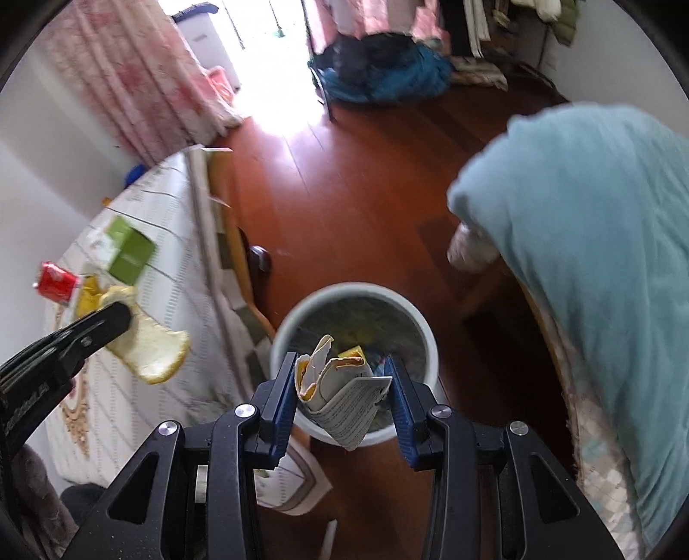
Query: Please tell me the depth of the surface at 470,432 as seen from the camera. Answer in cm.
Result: 7 centimeters
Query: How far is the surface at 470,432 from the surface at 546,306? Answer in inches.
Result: 7 inches
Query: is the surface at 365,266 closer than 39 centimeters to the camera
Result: no
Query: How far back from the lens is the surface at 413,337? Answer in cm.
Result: 41 centimeters
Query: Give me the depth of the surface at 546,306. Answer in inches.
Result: 7 inches
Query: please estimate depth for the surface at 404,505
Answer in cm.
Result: 48 centimeters
